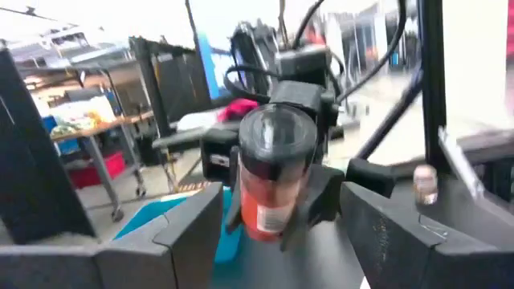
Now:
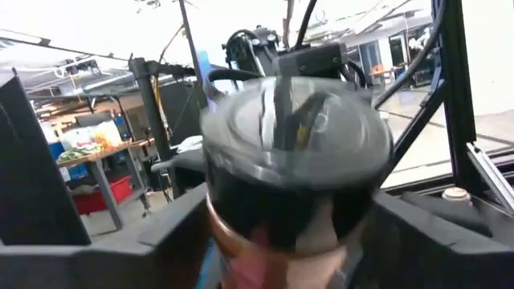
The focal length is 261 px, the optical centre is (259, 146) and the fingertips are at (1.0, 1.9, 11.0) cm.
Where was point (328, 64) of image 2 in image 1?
[317, 65]
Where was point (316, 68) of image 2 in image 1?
[308, 69]
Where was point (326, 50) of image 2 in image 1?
[316, 54]
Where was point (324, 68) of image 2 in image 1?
[313, 69]
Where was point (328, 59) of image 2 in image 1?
[317, 61]
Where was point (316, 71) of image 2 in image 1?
[307, 71]
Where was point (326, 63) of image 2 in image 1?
[315, 65]
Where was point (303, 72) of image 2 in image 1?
[297, 71]
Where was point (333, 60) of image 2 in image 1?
[321, 62]
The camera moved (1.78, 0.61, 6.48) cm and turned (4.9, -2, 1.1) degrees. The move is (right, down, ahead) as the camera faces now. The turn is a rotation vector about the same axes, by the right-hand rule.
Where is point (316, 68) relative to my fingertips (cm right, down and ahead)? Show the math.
Match in image 1: (308, 69)
Lens distortion: small
Corrected for the turn = (308, 69) rotated by (-4.9, 2, -1.1) degrees = (315, 91)
Parallax in y = 91 - 68 = 23 px
Pixels from centre = 91 - 146 = -55 px
Depth = (focal length * move down - pixels from centre * move ahead) / parallax = (261 * 0.61 - (-55) * 6.48) / 23 = (159.21 - (-356.4)) / 23 = 515.61 / 23 = 22.4 cm
Right of the camera ~ 5.0 cm
Down from the camera ~ -6.8 cm
From the fingertips = (right, down, depth) - fingertips = (5.0, -6.8, 22.4) - (1.0, 1.9, 11.0) = (4.0, -8.7, 11.4) cm
If I closed now, would that point be between the fingertips? no
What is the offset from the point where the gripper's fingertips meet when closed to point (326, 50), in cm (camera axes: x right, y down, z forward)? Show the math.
Match in image 1: (316, 54)
Lens distortion: small
Corrected for the turn = (316, 54) rotated by (-4.9, 2, -1.1) degrees = (322, 77)
Parallax in y = 77 - 50 = 27 px
Pixels from centre = 77 - 146 = -69 px
Depth = (focal length * move down - pixels from centre * move ahead) / parallax = (261 * 0.61 - (-69) * 6.48) / 27 = (159.21 - (-447.12)) / 27 = 606.33 / 27 = 22.5 cm
Right of the camera = (x - centre x) * depth / focal length = (326 - 259) * 22.5 / 261 = 5.8 cm
Down from the camera = (y - centre y) * depth / focal length = (50 - 146) * 22.5 / 261 = -8.3 cm
From the fingertips = (right, down, depth) - fingertips = (5.8, -8.3, 22.5) - (1.0, 1.9, 11.0) = (4.8, -10.2, 11.5) cm
If I closed now, would that point be between the fingertips? no
